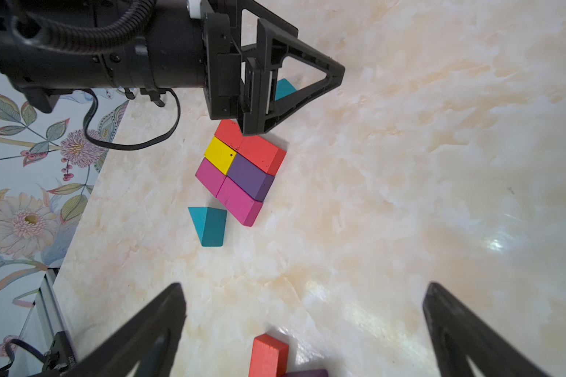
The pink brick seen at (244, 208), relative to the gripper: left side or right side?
left

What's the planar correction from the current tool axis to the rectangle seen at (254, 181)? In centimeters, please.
left by 5.7 and down by 5.5

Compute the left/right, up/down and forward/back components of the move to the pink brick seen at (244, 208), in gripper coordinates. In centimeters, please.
left by 6.8, down by 7.8 and forward by 15.9

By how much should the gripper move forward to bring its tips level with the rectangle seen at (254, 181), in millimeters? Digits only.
175

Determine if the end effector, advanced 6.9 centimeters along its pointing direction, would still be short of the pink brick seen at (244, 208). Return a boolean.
True

